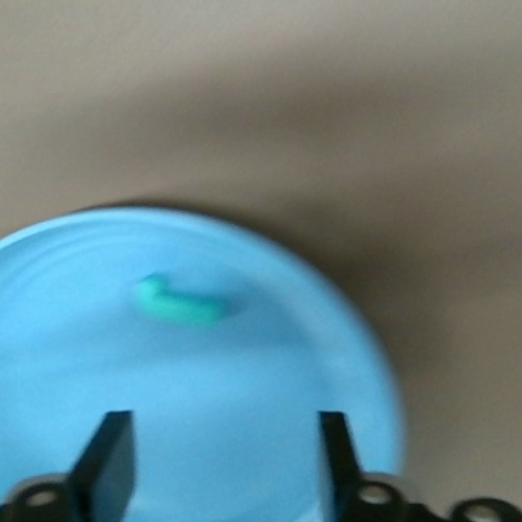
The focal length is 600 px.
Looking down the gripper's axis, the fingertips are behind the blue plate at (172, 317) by 0.072 meters.
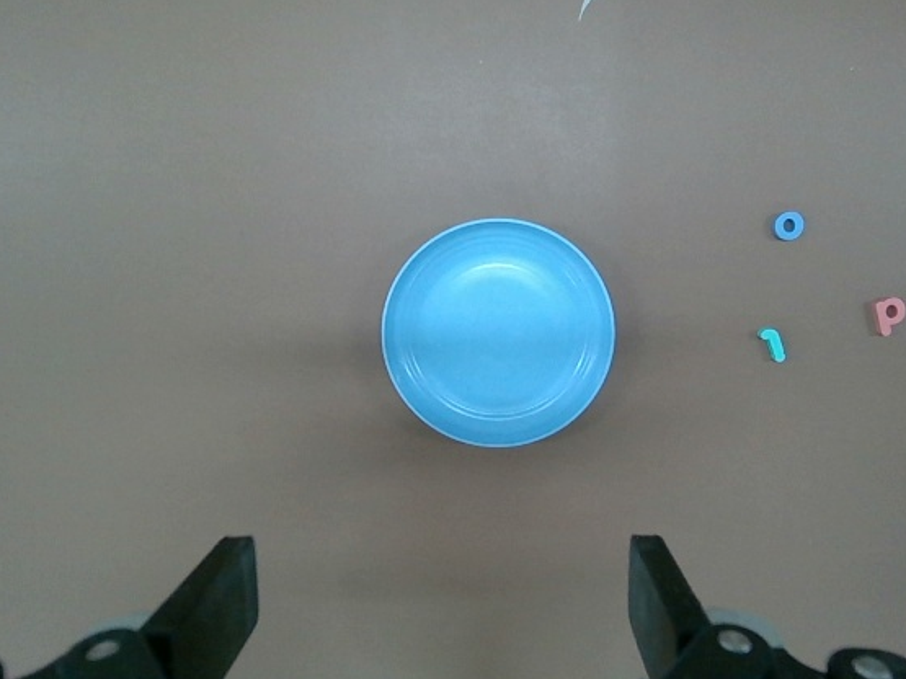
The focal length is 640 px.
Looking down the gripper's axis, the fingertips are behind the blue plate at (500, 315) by 0.392 meters.
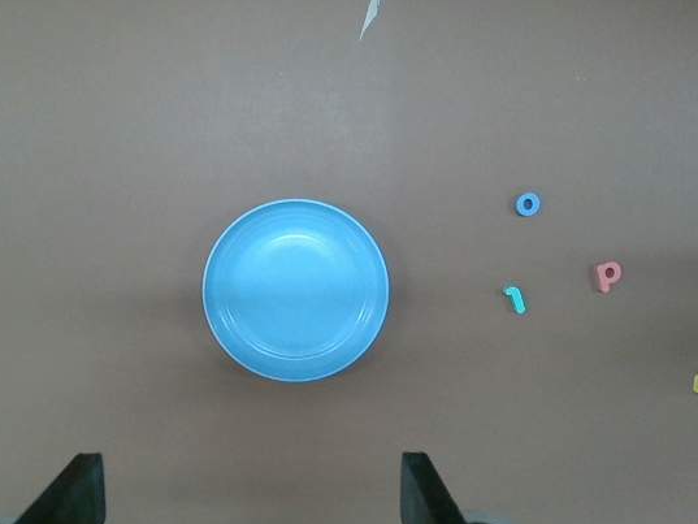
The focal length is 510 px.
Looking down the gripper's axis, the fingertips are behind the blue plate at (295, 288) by 0.392 meters.
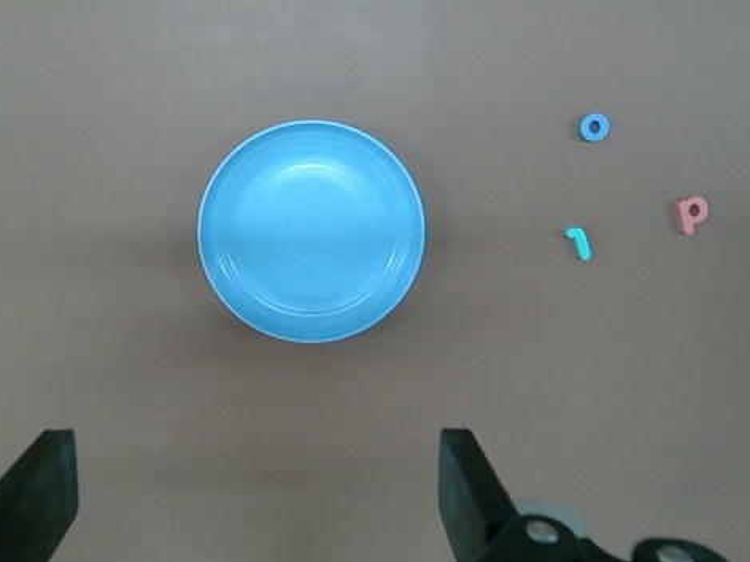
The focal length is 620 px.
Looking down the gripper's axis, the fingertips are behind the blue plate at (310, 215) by 0.392 meters.
